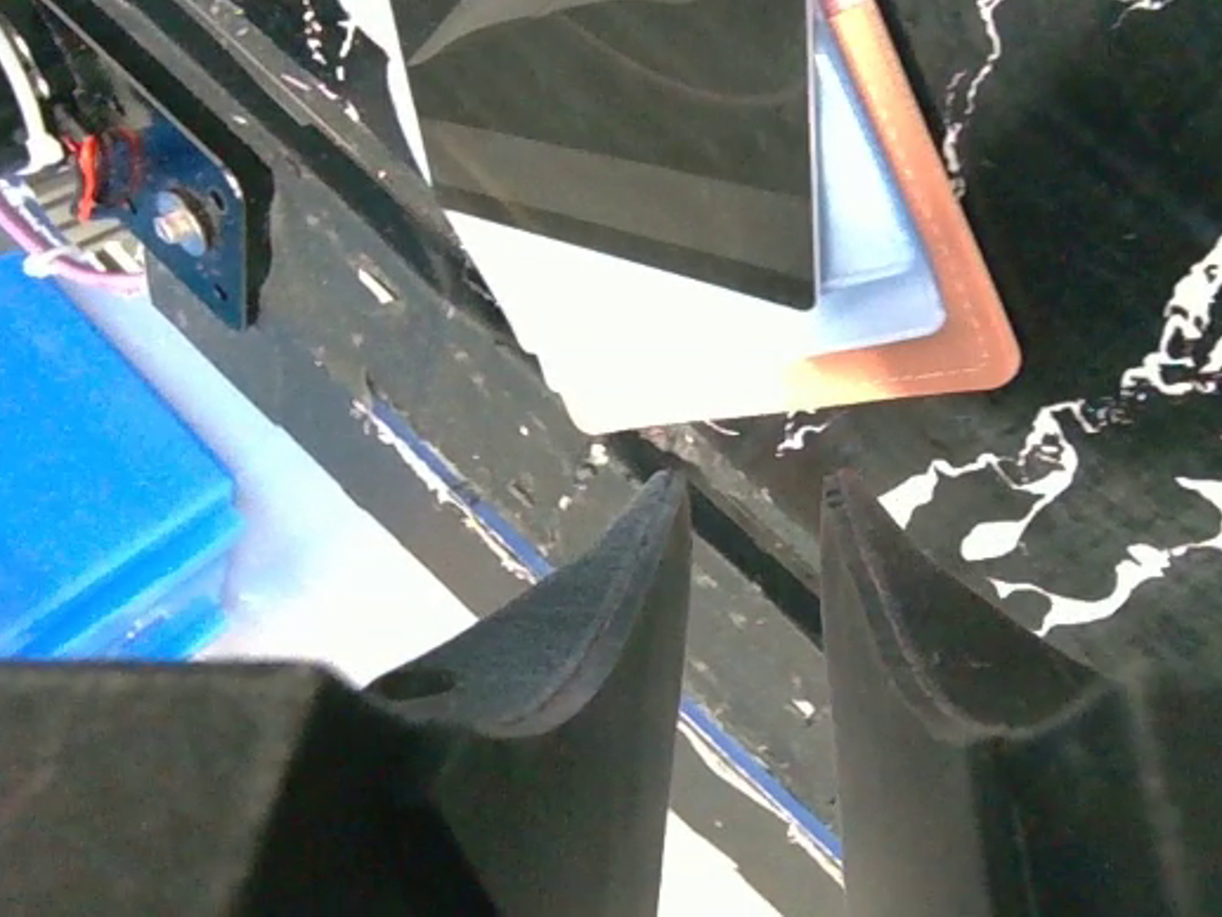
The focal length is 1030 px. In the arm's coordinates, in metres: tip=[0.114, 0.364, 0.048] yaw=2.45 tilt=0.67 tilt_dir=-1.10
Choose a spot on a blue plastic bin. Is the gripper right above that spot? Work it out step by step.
Blue plastic bin: at (1, 497)
Going straight down, the gripper lands at: (857, 390)
Offset right in the image ~ -0.300 m
Offset up in the image ~ -0.143 m
Image right, in the arm's axes = (cos(yaw), sin(yaw)) = (cos(2.45), sin(2.45)) = (-0.770, 0.638)
Image up, in the arm's axes = (-sin(yaw), cos(yaw)) = (-0.638, -0.770)
Move = offset right * image right + offset up * image up = -0.300 * (-0.770, 0.638) + (-0.143) * (-0.638, -0.770) = (0.322, -0.081) m
New position = tip + move = (0.114, 0.364) + (0.322, -0.081) = (0.436, 0.283) m
Length of the move = sqrt(0.322**2 + (-0.081)**2) = 0.332 m
Lined up (within 0.02 m)? 0.332 >= 0.02, so no
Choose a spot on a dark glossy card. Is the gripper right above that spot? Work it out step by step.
Dark glossy card: at (606, 41)
Going straight down, the gripper lands at: (857, 390)
Offset right in the image ~ -0.041 m
Offset up in the image ~ 0.053 m
Image right, in the arm's axes = (cos(yaw), sin(yaw)) = (cos(2.45), sin(2.45)) = (-0.770, 0.638)
Image up, in the arm's axes = (-sin(yaw), cos(yaw)) = (-0.638, -0.770)
Move = offset right * image right + offset up * image up = -0.041 * (-0.770, 0.638) + 0.053 * (-0.638, -0.770) = (-0.002, -0.067) m
New position = tip + move = (0.114, 0.364) + (-0.002, -0.067) = (0.112, 0.297) m
Length of the move = sqrt((-0.002)**2 + (-0.067)**2) = 0.067 m
Lined up (within 0.02 m)? 0.067 >= 0.02, so no
